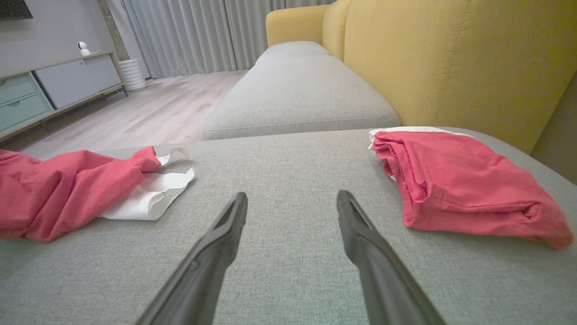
What distance separates the red garment at (58,189) from the camera? Answer in a sentence.
I'd estimate 22.7 cm.

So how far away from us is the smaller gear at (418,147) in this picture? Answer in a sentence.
This image doesn't seem to have a smaller gear in it.

